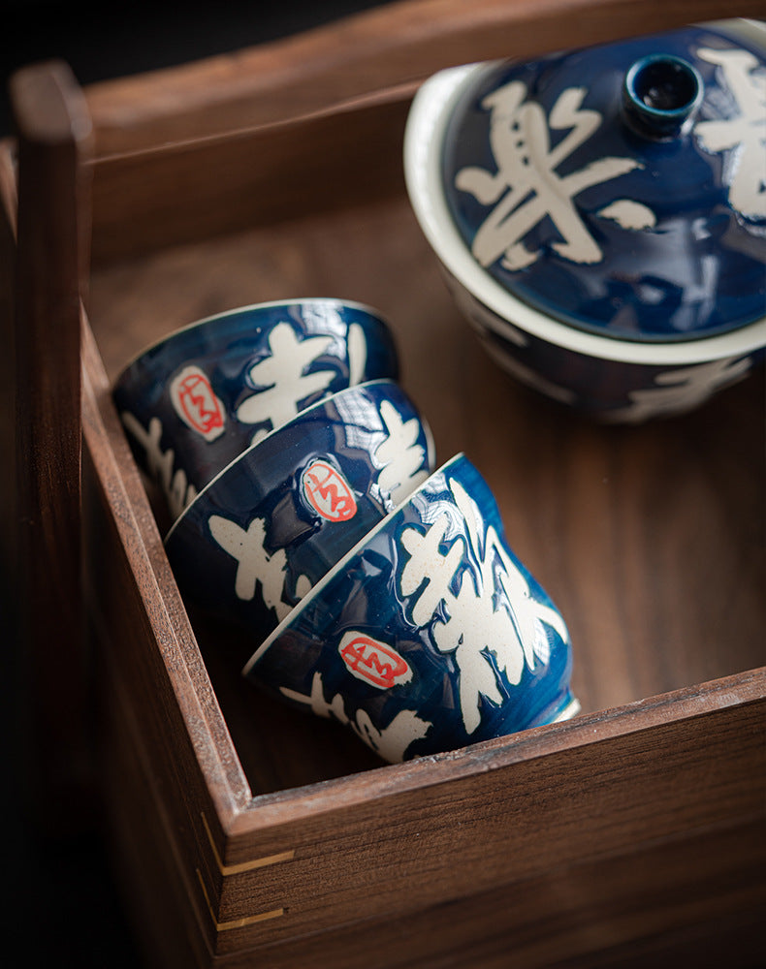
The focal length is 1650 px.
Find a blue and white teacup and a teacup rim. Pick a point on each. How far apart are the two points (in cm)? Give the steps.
Blue and white teacup: pixel (427, 632), depth ~ 37.0 cm
Teacup rim: pixel (246, 310), depth ~ 40.1 cm
Offset across the image ~ 8.7 cm
Depth offset = 40.1 - 37.0 = 3.1 cm
Total distance = sqrt(offset across the image**2 + depth offset**2) = sqrt(8.7**2 + 3.1**2) = 9.2 cm
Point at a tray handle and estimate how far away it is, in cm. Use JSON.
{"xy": [49, 421], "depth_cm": 33.6}
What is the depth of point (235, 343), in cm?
39.9
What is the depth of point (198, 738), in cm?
35.0
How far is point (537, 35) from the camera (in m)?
0.35
